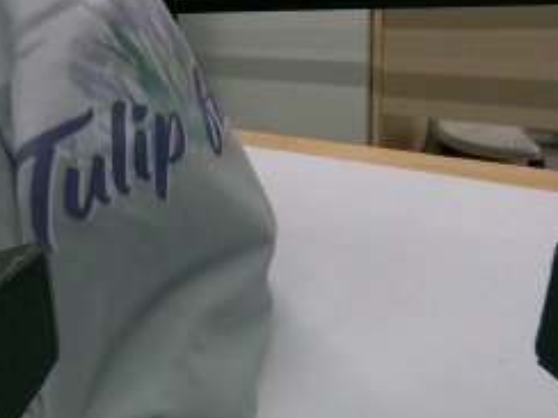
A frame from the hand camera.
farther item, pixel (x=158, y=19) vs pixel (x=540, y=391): pixel (x=540, y=391)
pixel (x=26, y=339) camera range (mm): 78
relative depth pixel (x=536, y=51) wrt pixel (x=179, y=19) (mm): -487
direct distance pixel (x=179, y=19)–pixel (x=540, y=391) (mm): 1846
